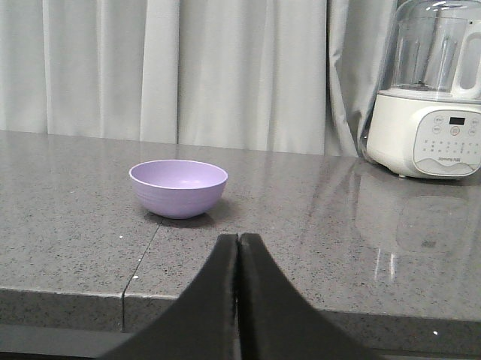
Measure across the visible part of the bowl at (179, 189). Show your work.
True size: about 11.5 cm
Edge pixels: (134, 189), (223, 189)
Size in the image = 223 - 134 = 89 px
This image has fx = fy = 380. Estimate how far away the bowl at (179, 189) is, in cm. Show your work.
Distance from the camera = focal length * true size / size in the image = 380 * 11.5 / 89 = 49.1 cm
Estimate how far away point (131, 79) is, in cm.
93.6
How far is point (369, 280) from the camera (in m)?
0.401
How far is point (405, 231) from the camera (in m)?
0.534
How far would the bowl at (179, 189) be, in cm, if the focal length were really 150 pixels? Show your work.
Distance from the camera = focal length * true size / size in the image = 150 * 11.5 / 89 = 19.4 cm
